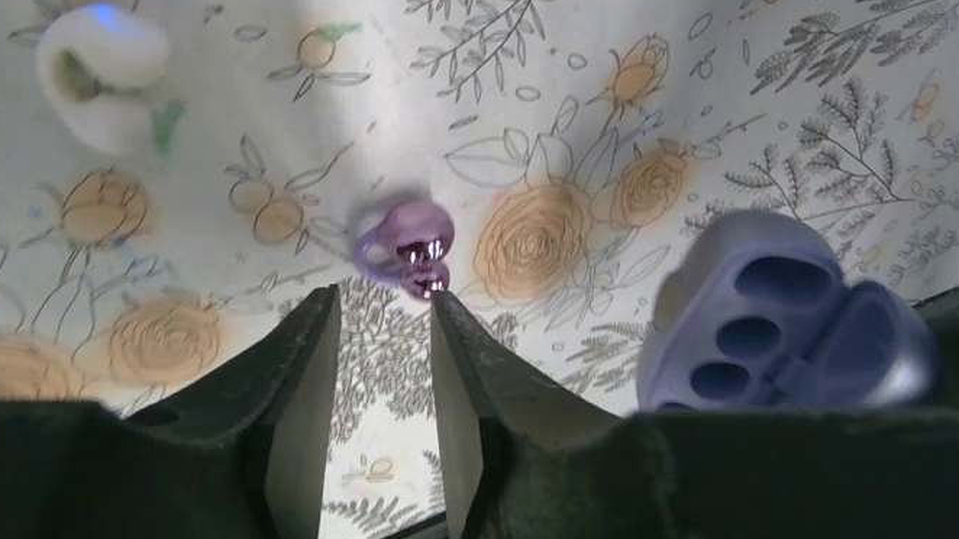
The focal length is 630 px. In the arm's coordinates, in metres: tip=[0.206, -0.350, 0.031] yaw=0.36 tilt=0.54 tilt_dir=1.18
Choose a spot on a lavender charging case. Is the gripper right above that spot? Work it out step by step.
Lavender charging case: pixel (769, 336)
Where the gripper would land: (355, 263)
Offset right in the image ≈ 0.077 m
Offset up in the image ≈ -0.001 m
Image right, in the arm's axes = (cos(yaw), sin(yaw)) = (cos(0.36), sin(0.36)) = (0.936, 0.352)
Image up, in the arm's axes = (-sin(yaw), cos(yaw)) = (-0.352, 0.936)
Move = offset right · image right + offset up · image up = 0.077 · (0.936, 0.352) + (-0.001) · (-0.352, 0.936) = (0.072, 0.026) m
New position = tip + move = (0.206, -0.350) + (0.072, 0.026) = (0.278, -0.324) m
Length of the move = √(0.072² + 0.026²) = 0.077 m
Lined up (within 0.02 m)? 0.077 ≥ 0.02, so no
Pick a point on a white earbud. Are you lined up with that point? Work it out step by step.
White earbud: pixel (105, 49)
Where the gripper would land: (355, 263)
Offset right in the image ≈ -0.049 m
Offset up in the image ≈ 0.062 m
Image right, in the arm's axes = (cos(yaw), sin(yaw)) = (cos(0.36), sin(0.36)) = (0.936, 0.352)
Image up, in the arm's axes = (-sin(yaw), cos(yaw)) = (-0.352, 0.936)
Move = offset right · image right + offset up · image up = -0.049 · (0.936, 0.352) + 0.062 · (-0.352, 0.936) = (-0.068, 0.041) m
New position = tip + move = (0.206, -0.350) + (-0.068, 0.041) = (0.138, -0.309) m
Length of the move = √((-0.068)² + 0.041²) = 0.079 m
Lined up (within 0.02 m)? 0.079 ≥ 0.02, so no
